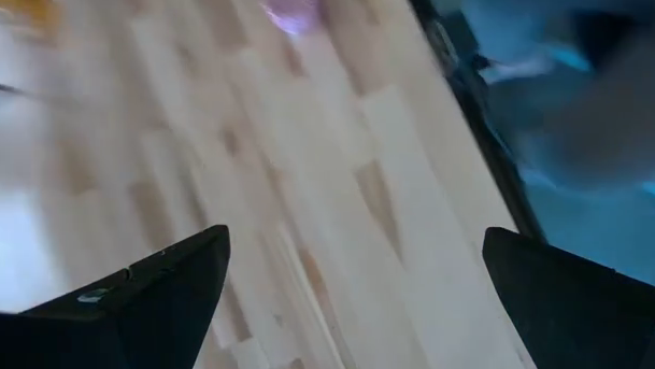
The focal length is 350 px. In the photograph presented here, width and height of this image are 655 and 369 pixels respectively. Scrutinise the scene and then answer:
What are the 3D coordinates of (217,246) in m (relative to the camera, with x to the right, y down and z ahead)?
(-0.031, 0.018, 0.097)

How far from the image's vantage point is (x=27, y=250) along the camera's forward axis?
45.6cm

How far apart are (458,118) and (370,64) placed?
11.5 centimetres

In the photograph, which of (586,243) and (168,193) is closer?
(586,243)

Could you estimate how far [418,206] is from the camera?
38.2 centimetres

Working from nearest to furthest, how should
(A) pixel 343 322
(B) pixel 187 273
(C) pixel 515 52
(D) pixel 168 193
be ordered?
(B) pixel 187 273
(C) pixel 515 52
(A) pixel 343 322
(D) pixel 168 193

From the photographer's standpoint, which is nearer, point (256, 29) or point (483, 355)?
point (483, 355)

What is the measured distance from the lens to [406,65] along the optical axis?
39.0cm

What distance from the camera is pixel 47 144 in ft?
1.50

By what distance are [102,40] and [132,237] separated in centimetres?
26.0

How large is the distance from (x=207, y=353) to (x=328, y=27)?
1.351ft

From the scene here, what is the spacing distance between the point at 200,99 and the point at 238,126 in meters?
0.06

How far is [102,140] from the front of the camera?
1.464 ft

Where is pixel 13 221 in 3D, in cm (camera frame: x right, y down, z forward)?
(-42.2, 4.9, 46.2)

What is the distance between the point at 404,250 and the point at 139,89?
0.38m

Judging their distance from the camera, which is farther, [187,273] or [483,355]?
[483,355]

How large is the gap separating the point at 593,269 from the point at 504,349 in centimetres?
35.0

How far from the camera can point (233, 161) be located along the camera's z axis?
417 millimetres

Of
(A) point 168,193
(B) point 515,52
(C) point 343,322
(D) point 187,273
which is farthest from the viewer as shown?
(A) point 168,193

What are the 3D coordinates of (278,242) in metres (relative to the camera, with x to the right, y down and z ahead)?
(-0.058, 0.068, 0.405)

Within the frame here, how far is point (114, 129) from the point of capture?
444 mm

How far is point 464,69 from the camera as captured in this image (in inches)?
13.76

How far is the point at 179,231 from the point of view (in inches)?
16.69
